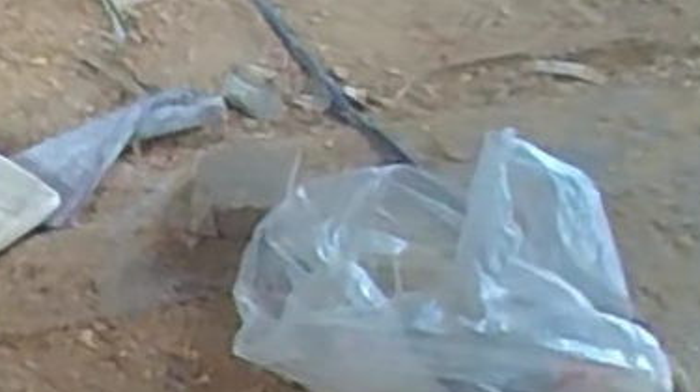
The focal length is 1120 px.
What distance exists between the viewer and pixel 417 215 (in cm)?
67.4

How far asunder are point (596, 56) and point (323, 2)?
23.5 cm

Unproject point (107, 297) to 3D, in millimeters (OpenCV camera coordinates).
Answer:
(-143, 60, 651)

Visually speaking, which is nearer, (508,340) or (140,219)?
(508,340)

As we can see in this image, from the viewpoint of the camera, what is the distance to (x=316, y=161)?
0.761 metres

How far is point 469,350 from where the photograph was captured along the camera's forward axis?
22.56 inches

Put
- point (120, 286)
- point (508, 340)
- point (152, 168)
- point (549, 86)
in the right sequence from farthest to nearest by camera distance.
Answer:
point (549, 86) > point (152, 168) > point (120, 286) > point (508, 340)

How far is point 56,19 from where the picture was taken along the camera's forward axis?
911 mm

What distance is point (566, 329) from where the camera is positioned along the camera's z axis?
575 mm

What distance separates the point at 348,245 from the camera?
0.645 m

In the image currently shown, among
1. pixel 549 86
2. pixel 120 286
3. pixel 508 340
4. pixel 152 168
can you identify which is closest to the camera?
pixel 508 340

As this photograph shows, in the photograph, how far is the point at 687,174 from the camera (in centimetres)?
78.1

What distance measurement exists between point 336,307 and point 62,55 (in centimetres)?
38.1

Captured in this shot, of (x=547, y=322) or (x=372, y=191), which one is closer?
(x=547, y=322)

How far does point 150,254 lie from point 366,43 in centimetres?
34.5

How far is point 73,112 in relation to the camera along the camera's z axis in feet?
2.647

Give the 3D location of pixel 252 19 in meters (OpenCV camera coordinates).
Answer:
(-0.082, -0.149, 0.943)

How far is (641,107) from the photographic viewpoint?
86.1 centimetres

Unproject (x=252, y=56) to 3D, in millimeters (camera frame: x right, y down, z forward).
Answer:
(-77, -110, 887)

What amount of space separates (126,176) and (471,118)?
0.846 feet

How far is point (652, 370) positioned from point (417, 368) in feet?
0.388

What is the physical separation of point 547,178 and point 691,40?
14.93 inches

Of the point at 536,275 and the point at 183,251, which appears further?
the point at 183,251
